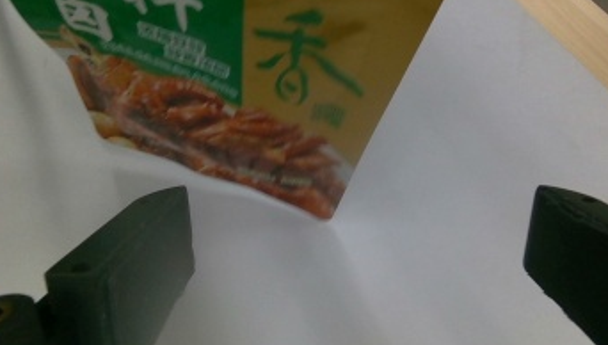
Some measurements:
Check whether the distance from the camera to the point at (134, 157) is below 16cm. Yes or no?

No

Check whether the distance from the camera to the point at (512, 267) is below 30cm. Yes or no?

Yes

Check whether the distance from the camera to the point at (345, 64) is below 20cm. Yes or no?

Yes

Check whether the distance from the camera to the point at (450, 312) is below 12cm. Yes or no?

No

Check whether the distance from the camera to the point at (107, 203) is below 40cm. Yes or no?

Yes

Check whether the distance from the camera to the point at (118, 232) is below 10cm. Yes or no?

Yes

